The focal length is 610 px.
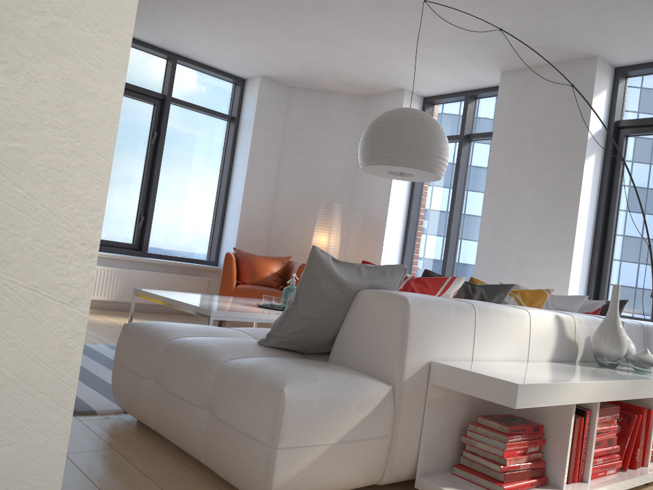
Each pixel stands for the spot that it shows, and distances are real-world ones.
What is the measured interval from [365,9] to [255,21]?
3.85ft

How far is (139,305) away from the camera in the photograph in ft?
22.1

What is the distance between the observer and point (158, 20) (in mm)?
6057

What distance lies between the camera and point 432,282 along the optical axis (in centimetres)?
270

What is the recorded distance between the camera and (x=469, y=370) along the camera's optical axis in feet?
6.84

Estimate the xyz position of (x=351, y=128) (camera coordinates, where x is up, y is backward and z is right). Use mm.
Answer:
(1469, -7635, 310)

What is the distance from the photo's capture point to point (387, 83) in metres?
7.04

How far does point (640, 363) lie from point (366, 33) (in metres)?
3.94

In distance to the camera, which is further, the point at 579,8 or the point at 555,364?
the point at 579,8

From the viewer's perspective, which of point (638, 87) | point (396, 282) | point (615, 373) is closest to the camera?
point (396, 282)

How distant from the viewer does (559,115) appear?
5.61 metres

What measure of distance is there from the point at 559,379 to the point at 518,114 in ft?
14.1

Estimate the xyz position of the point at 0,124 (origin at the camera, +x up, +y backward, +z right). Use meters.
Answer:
(0.06, -0.29, -0.16)

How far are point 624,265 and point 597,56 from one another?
1.89 meters

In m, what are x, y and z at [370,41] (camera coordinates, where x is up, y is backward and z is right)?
(1.96, -5.84, 0.43)

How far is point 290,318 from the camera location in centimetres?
236

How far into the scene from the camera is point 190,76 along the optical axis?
24.0 ft

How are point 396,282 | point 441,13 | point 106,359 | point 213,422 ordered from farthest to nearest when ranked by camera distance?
point 441,13
point 106,359
point 396,282
point 213,422

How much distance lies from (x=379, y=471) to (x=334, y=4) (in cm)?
415

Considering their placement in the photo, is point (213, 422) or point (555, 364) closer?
point (213, 422)

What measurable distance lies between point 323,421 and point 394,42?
15.3ft

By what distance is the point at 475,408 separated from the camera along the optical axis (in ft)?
7.87

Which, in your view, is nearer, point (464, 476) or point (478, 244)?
point (464, 476)
